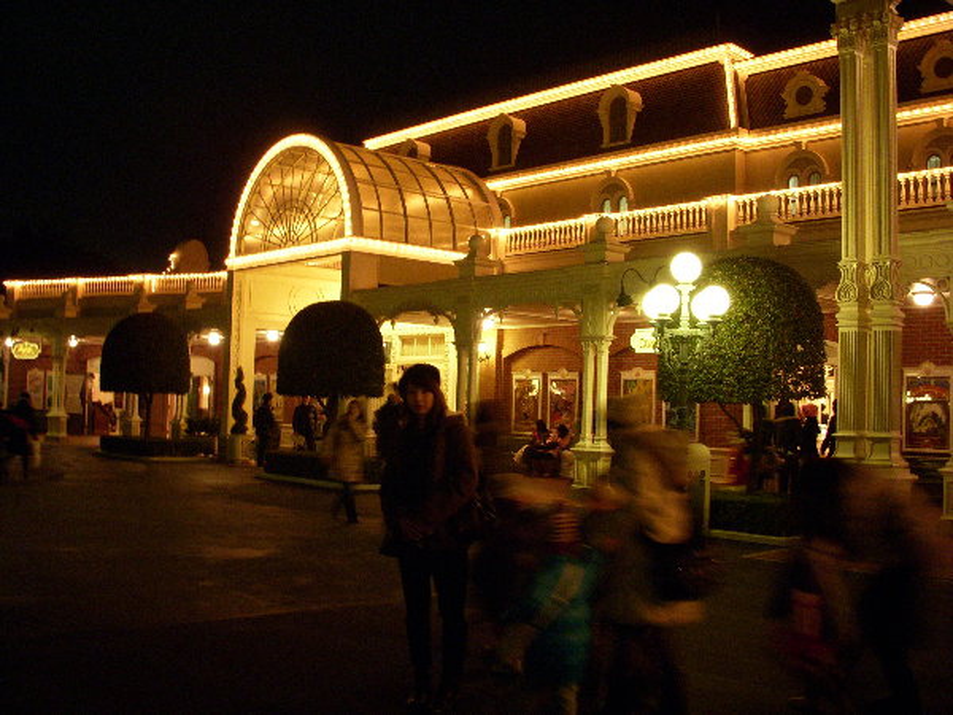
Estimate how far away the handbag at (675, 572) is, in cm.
465.0
